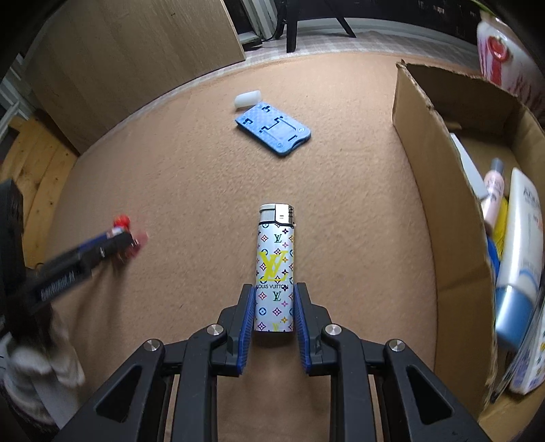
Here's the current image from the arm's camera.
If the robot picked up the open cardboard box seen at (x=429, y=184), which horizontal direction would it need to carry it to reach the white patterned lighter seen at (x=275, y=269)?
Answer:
left
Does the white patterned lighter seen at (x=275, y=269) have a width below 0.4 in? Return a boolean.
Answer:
false
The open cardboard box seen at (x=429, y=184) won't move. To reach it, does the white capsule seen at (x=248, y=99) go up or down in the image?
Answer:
down
